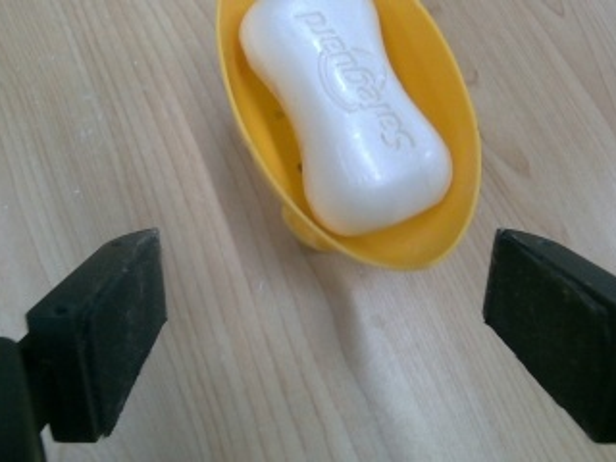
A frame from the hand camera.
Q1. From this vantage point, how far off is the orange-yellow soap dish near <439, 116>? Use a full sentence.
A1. The range from the camera to the orange-yellow soap dish near <439, 116> is 14.3cm.

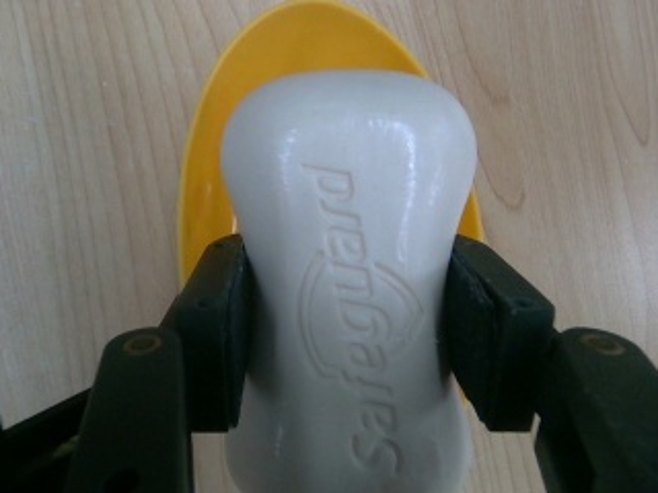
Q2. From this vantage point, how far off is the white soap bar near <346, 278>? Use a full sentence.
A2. The range from the camera to the white soap bar near <346, 278> is 8.2cm.

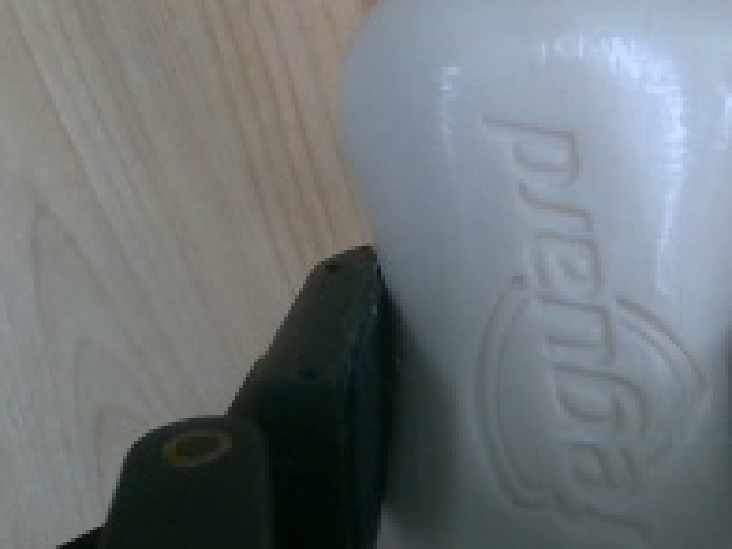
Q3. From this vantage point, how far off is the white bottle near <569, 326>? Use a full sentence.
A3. The range from the camera to the white bottle near <569, 326> is 7.9cm.

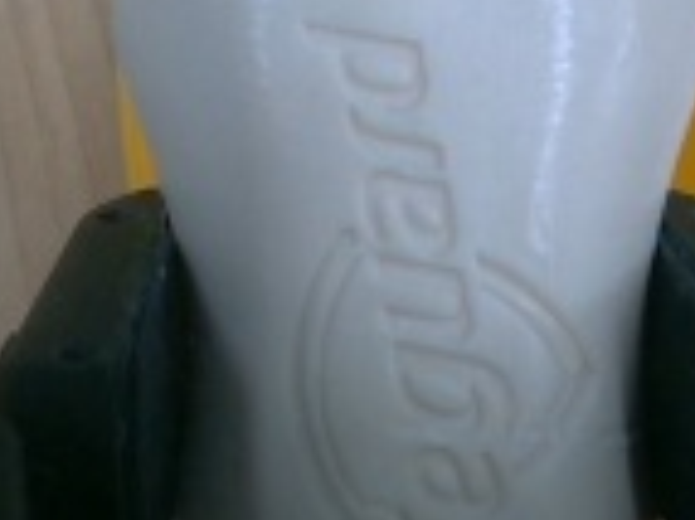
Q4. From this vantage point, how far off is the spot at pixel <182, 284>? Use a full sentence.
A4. The range from the camera to the spot at pixel <182, 284> is 9.0cm.

